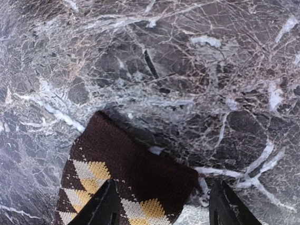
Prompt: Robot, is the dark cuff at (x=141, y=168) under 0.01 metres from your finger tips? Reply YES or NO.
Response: NO.

